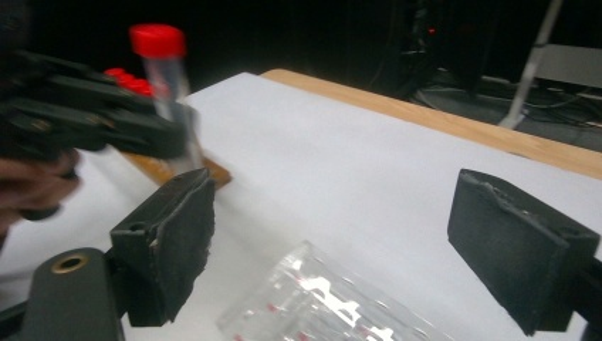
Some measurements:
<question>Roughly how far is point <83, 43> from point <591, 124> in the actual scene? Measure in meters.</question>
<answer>2.132 m.</answer>
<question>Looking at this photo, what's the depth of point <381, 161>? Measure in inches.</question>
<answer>15.7 in.</answer>
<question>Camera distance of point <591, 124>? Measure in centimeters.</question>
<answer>146.7 cm.</answer>
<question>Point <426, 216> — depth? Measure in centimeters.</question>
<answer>31.8 cm.</answer>
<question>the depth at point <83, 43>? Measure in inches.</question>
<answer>37.0 in.</answer>
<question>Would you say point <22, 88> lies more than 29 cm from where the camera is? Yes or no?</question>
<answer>No.</answer>
